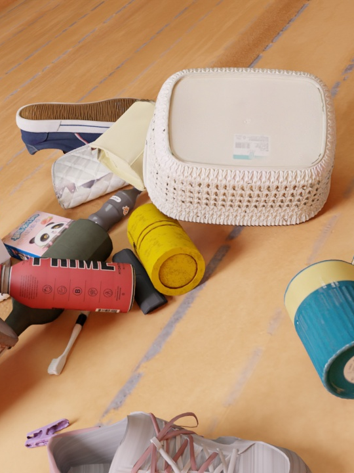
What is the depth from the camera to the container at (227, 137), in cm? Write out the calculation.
Opposite edges: (144, 146), (336, 146)
True span parallel to the image plane ~ 23.7 cm
Apparent span = 336 - 144 = 192 px
Focal length ~ 600 px
Distance = focal length * true span / apparent span = 600 * 23.7 / 192 = 74.1 cm
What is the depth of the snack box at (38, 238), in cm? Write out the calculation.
Opposite edges: (11, 256), (60, 216)
True span parallel to the image plane ~ 10.0 cm
Apparent span = sqrt((60 - 11)**2 + (256 - 216)**2) = 63 px
Distance = focal length * true span / apparent span = 600 * 10.0 / 63 = 95.2 cm
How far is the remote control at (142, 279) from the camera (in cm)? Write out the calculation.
Opposite edges: (118, 251), (156, 308)
True span parallel to the image plane ~ 9.0 cm
Apparent span = sqrt((156 - 118)**2 + (308 - 251)**2) = 69 px
Distance = focal length * true span / apparent span = 600 * 9.0 / 69 = 78.3 cm
